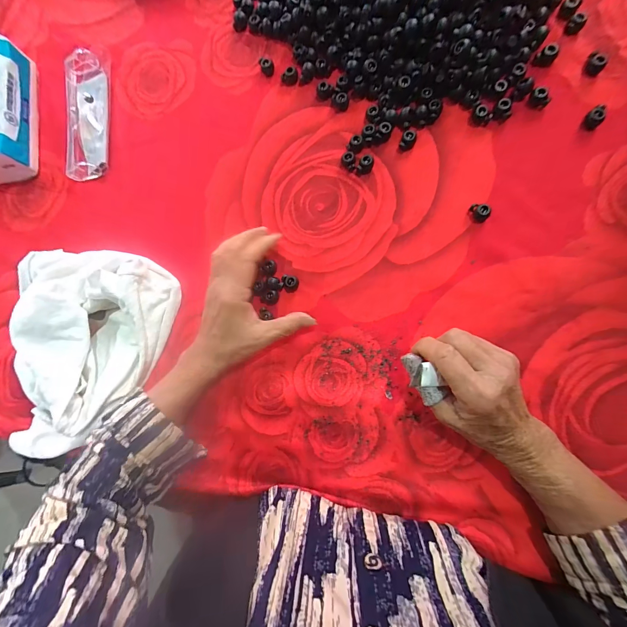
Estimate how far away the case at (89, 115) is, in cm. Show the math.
Edges: (86, 48), (86, 181)
Actual span ≈ 16.7 cm
Apparent span = 181 − 48 = 133 px
Focal length ≈ 310 px
Depth = focal length × actual span / apparent span = 310 × 16.7 / 133 = 38.9 cm
